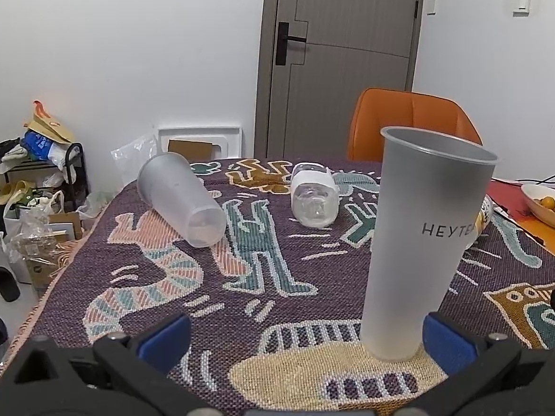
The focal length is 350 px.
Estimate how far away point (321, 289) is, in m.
0.364
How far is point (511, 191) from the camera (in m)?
0.747
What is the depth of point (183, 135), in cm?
173.4
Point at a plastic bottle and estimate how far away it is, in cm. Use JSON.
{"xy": [313, 187], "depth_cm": 45.8}
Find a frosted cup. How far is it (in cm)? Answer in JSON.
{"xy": [434, 176], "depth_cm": 19.5}
